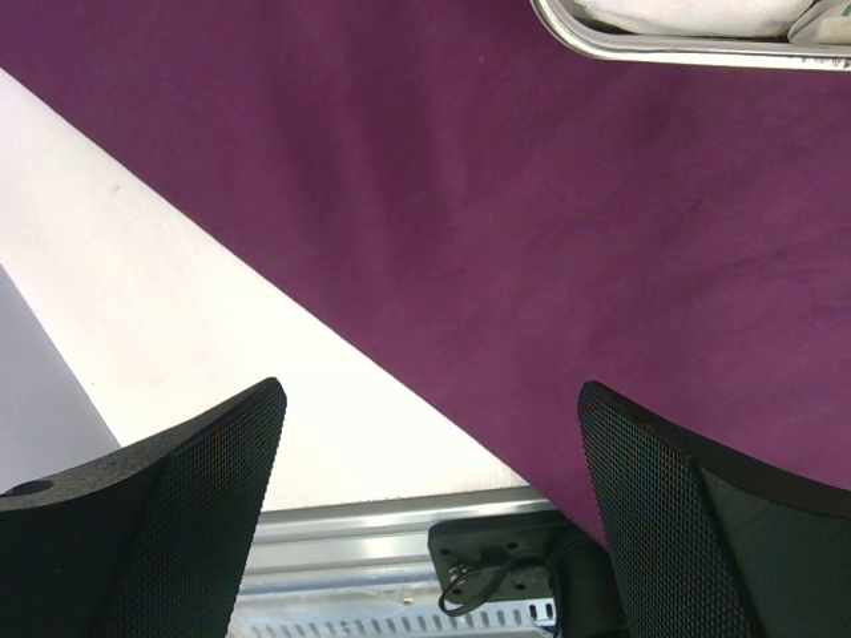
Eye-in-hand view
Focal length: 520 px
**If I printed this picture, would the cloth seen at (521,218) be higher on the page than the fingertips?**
Yes.

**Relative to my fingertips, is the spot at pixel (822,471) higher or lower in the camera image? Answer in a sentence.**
In the camera image, the spot at pixel (822,471) appears lower than the fingertips.

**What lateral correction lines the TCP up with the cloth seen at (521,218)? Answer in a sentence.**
My estimate is 3.7 cm to the right.

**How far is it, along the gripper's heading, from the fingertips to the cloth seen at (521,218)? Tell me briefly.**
9.3 cm.

